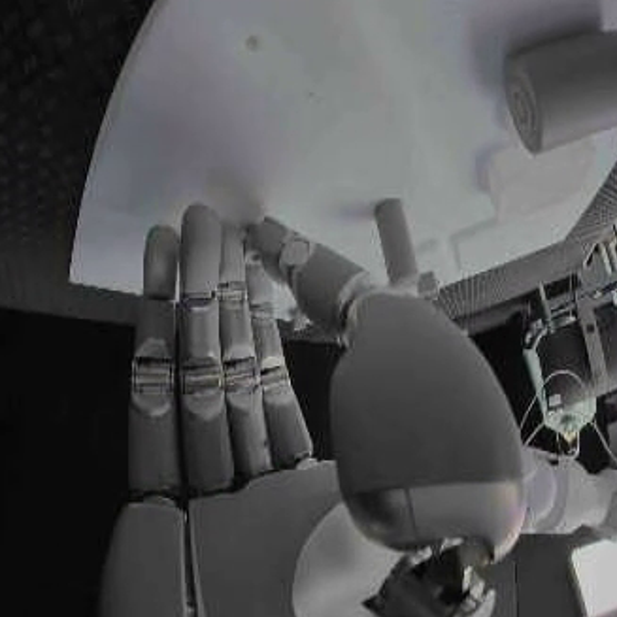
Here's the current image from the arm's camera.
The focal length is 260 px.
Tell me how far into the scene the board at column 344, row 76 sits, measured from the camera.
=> 2.9 inches
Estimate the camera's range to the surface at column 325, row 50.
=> 2.6 inches
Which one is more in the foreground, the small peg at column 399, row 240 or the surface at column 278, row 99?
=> the surface at column 278, row 99
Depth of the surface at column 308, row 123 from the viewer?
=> 3.6 inches
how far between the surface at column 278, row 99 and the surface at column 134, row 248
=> 4.4 inches
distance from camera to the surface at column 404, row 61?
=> 2.8 inches
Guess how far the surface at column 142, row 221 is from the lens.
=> 4.5 inches
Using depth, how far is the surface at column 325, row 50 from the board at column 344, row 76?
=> 0.5 inches
